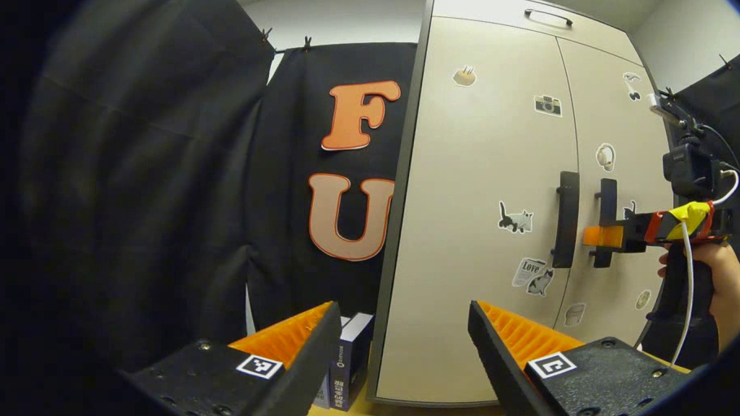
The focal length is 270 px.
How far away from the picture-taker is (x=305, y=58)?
1.033 meters

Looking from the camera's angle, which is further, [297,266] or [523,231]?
[297,266]

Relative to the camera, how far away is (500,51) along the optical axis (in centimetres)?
33.6

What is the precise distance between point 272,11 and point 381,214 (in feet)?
7.766

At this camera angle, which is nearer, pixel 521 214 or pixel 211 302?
pixel 521 214

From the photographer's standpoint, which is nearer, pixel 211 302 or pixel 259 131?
pixel 211 302

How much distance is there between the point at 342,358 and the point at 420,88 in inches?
20.82

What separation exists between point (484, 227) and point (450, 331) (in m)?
0.182

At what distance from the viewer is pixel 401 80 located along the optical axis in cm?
89.9

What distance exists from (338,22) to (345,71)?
40.83 inches

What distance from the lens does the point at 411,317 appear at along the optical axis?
0.340 m

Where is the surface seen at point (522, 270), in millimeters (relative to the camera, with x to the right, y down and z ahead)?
(209, 107, 313)

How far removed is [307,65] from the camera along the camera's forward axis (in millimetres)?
1018

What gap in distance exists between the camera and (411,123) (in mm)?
354

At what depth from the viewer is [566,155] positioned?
302 mm

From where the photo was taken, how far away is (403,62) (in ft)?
2.983

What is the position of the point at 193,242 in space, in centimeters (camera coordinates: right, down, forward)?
(-59.3, 14.9, 72.3)
